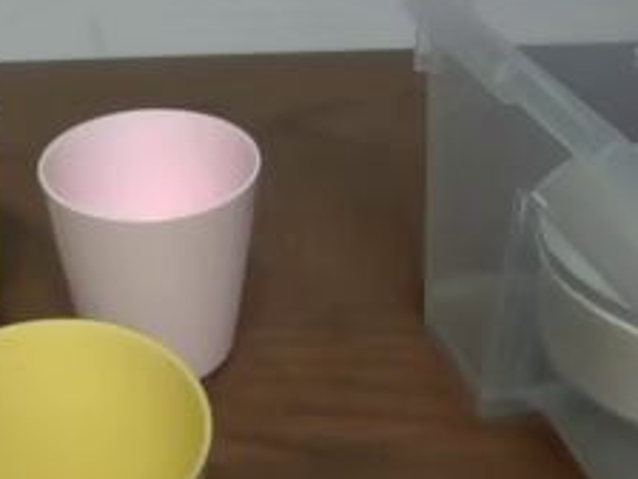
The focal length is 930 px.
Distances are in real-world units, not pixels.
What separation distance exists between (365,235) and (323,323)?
6.7cm

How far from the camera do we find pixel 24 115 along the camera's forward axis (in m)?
0.512

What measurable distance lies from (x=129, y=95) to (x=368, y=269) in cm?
20.9

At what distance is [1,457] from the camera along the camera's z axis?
0.787ft

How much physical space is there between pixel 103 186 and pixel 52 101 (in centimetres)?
21.1

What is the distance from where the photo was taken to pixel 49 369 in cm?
23.7

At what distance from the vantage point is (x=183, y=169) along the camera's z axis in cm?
34.8

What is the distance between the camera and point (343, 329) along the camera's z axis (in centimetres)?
37.6

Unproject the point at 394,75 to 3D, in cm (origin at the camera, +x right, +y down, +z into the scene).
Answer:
(4.3, -10.0, 58.1)

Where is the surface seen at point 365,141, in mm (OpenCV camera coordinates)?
(23, -53, 508)

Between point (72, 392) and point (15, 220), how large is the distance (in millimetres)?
205

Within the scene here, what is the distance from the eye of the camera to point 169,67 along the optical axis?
0.576 m

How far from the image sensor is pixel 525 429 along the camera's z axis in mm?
338

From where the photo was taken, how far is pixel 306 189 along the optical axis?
1.516ft

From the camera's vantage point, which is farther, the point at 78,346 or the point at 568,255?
the point at 568,255

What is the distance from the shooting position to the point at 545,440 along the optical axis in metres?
0.335

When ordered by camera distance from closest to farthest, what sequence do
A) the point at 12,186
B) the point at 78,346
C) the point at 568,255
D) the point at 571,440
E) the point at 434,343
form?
the point at 78,346 < the point at 568,255 < the point at 571,440 < the point at 434,343 < the point at 12,186

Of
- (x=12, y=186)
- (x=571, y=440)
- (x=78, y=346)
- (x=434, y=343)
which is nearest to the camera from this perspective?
(x=78, y=346)

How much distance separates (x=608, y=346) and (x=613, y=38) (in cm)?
12.8

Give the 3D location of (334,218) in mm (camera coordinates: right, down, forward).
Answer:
(6, -10, 441)

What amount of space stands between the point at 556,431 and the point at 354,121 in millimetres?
239

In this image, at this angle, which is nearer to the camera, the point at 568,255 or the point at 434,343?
the point at 568,255
